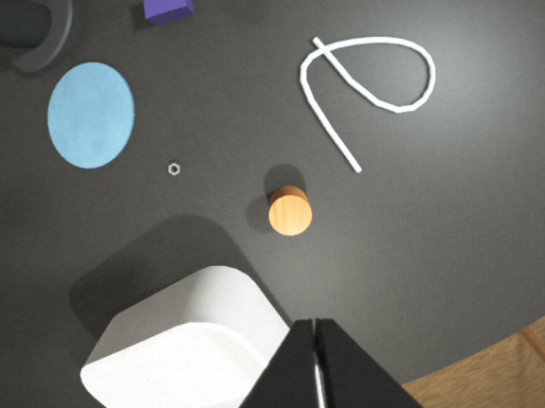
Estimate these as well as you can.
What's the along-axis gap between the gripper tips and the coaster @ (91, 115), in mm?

about 163mm

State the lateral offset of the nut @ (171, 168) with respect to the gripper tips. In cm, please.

left: 10.9cm

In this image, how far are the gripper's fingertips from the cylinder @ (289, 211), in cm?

about 14.3cm

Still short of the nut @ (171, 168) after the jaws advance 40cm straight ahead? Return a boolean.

false

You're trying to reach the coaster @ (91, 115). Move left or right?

left

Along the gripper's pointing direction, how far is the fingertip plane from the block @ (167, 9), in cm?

about 14.3cm

